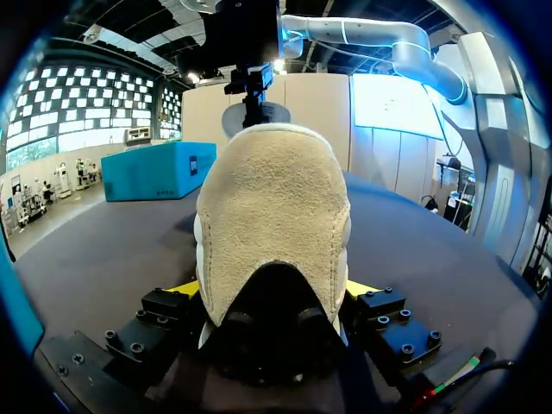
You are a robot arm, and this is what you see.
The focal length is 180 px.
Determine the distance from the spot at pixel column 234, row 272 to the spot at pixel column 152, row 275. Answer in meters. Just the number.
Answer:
0.137
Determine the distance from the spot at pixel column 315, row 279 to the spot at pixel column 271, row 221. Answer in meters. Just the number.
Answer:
0.032
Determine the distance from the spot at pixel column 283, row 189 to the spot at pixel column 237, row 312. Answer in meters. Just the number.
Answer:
0.055
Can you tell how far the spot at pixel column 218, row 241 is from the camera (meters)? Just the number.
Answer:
0.078
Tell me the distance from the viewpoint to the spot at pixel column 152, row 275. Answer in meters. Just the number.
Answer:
0.149
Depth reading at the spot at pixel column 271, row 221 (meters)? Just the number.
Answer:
0.077
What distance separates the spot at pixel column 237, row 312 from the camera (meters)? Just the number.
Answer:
0.064
